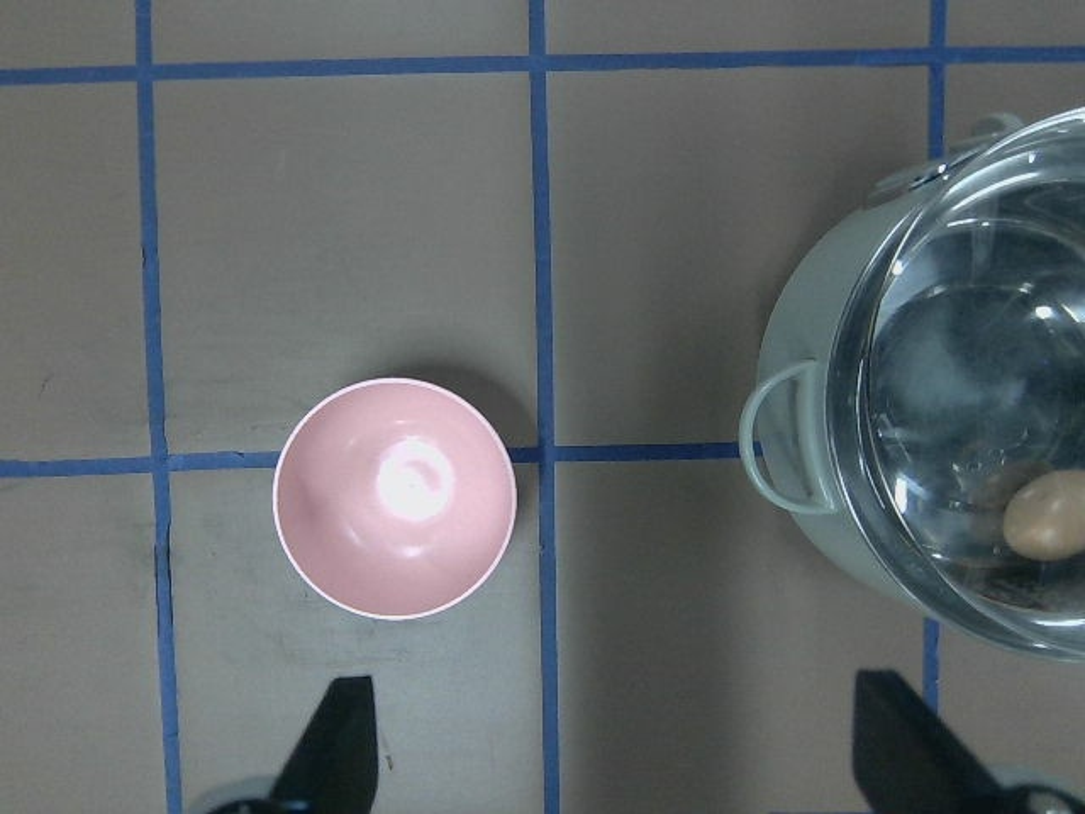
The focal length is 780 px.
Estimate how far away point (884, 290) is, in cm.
35.2
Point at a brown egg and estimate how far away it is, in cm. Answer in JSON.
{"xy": [1045, 512], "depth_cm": 41.8}
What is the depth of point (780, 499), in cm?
36.7
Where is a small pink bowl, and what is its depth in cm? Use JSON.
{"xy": [394, 499], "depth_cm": 48.2}
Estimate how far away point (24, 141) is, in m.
0.48
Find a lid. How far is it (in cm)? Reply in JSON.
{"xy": [958, 356], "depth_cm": 43.7}
